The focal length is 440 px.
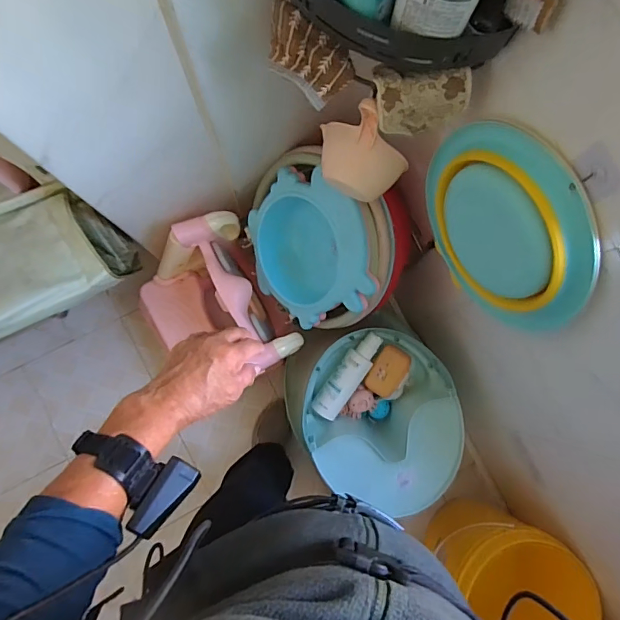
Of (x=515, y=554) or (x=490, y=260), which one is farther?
(x=515, y=554)

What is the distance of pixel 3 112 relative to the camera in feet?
1.862

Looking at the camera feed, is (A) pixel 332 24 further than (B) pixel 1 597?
Yes

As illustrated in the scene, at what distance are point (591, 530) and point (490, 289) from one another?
0.596 meters

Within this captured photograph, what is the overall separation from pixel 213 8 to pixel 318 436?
0.833 meters

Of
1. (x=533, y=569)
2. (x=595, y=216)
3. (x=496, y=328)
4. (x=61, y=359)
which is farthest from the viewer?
(x=61, y=359)

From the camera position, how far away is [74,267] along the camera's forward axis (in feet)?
3.028

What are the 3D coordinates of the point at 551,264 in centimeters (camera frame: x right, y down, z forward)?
(30.4, -5.7, 53.1)

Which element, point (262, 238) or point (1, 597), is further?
point (262, 238)

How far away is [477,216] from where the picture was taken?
62.9 cm

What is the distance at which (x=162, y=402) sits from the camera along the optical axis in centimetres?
45.2

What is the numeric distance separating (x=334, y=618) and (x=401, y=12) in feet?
1.674

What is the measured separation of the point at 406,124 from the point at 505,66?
133 millimetres

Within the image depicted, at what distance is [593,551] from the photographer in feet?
2.857

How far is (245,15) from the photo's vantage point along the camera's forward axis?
55.8cm

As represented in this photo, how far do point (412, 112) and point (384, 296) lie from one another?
42.9cm

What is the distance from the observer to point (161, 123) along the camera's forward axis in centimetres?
73.3

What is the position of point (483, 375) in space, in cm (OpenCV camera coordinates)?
(42.4, 15.8, 104.4)

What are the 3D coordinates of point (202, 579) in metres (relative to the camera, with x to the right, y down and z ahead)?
(-0.085, 0.217, 0.366)

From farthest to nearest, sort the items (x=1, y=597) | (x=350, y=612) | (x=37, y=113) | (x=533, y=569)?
1. (x=533, y=569)
2. (x=37, y=113)
3. (x=1, y=597)
4. (x=350, y=612)

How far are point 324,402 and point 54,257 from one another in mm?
634

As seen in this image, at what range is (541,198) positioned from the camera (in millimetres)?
502

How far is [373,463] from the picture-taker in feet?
3.403
